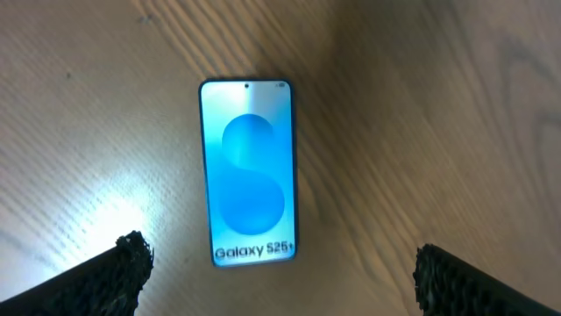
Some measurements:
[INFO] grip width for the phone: 7.6 cm
